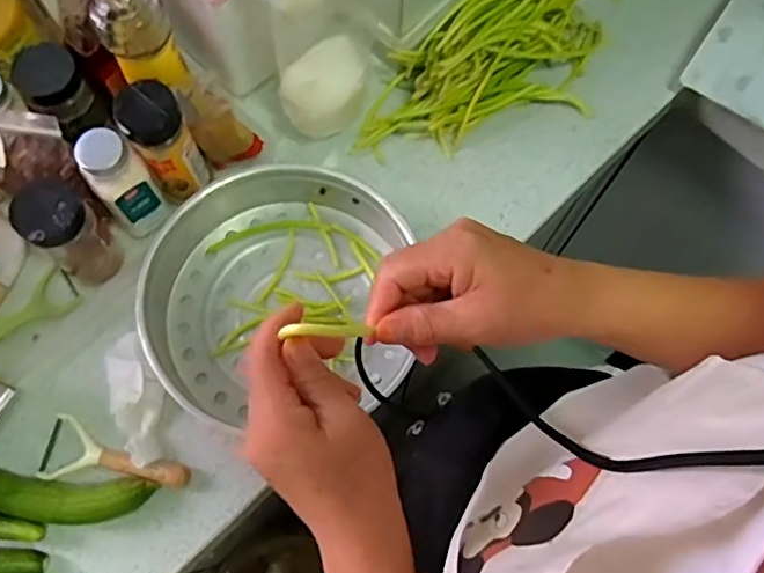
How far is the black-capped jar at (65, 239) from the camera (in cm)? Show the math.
Edges: (22, 186), (110, 279)
True size ≈ 11.7 cm
Apparent size = sqrt((110 - 22)^2 + (279 - 186)^2) = 128 px
Focal length ≈ 640 px
Depth = focal length * true size / apparent size = 640 * 11.7 / 128 = 58.5 cm
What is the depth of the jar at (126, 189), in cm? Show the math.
Edges: (82, 134), (159, 225)
True size ≈ 11.1 cm
Apparent size = sqrt((159 - 82)^2 + (225 - 134)^2) = 119 px
Depth = focal length * true size / apparent size = 640 * 11.1 / 119 = 59.7 cm
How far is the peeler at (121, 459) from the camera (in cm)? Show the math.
Edges: (51, 433), (190, 481)
True size ≈ 13.4 cm
Apparent size = sqrt((190 - 51)^2 + (481 - 433)^2) = 147 px
Depth = focal length * true size / apparent size = 640 * 13.4 / 147 = 58.3 cm
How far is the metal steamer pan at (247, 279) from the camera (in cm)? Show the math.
Edges: (162, 386), (370, 189)
True size ≈ 27.0 cm
Apparent size = sqrt((370 - 162)^2 + (386 - 189)^2) = 286 px
Depth = focal length * true size / apparent size = 640 * 27.0 / 286 = 60.4 cm
